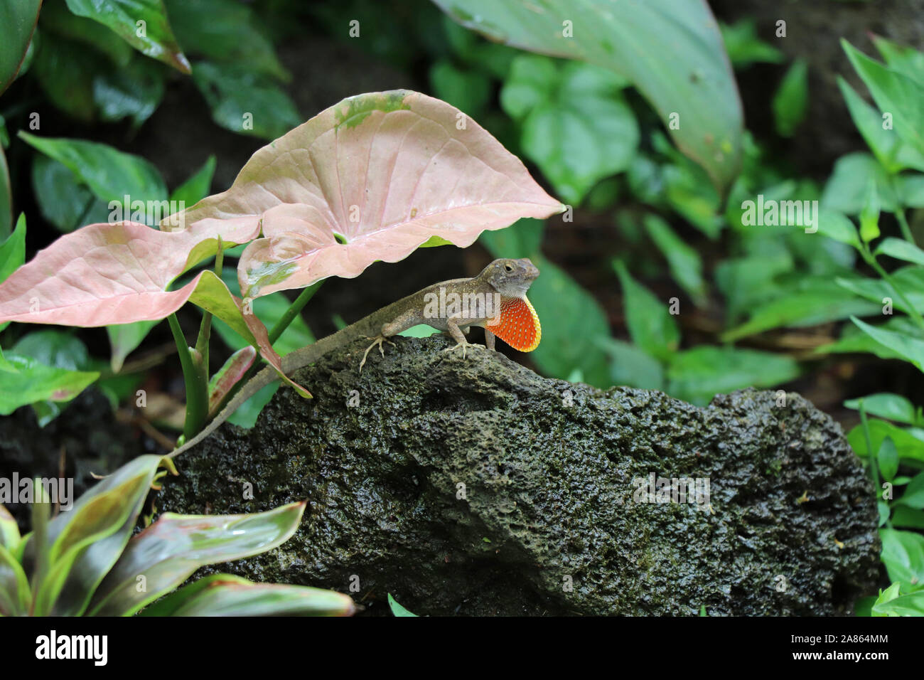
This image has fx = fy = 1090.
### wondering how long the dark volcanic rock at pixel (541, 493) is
10.1 inches.

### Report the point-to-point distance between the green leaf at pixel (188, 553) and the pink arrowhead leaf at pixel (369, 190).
5.8 inches.

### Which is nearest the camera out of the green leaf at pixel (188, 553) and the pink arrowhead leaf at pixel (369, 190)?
The green leaf.

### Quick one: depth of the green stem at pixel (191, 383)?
16.4 inches.

